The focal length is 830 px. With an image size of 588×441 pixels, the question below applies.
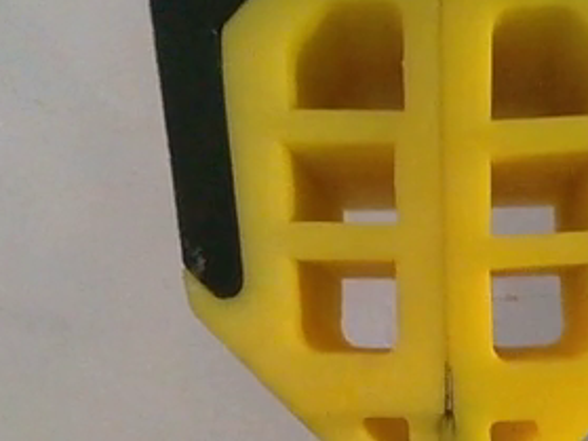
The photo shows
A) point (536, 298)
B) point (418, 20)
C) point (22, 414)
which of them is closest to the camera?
point (418, 20)

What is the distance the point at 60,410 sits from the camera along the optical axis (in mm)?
250

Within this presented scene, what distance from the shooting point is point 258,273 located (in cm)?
8.2

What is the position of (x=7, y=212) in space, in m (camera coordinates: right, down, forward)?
(-0.095, -0.002, 0.296)

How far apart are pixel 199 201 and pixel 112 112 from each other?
0.232 meters

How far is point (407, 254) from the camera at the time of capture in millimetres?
79

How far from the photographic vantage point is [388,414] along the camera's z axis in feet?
0.271

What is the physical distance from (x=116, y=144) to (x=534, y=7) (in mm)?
239

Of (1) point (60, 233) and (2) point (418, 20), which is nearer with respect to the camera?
(2) point (418, 20)

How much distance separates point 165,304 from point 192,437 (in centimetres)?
4.4

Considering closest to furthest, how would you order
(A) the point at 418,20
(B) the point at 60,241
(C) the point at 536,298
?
(A) the point at 418,20 < (C) the point at 536,298 < (B) the point at 60,241

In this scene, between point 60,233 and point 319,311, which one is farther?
point 60,233

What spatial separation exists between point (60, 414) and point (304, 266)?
0.612ft

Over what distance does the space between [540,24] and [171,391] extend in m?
0.188

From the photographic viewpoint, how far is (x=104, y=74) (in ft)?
1.040

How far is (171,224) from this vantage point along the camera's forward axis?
10.72 inches

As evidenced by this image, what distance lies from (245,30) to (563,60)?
1.21 inches

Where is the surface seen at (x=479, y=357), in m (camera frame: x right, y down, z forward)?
(0.018, 0.014, 0.080)

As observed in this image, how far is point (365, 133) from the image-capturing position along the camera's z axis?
0.255 feet

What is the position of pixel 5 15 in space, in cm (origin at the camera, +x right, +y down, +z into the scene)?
(-11.1, -8.0, 35.1)

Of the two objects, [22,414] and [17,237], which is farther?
[17,237]

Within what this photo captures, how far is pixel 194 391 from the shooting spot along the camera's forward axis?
9.42 inches

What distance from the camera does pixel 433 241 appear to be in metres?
0.078
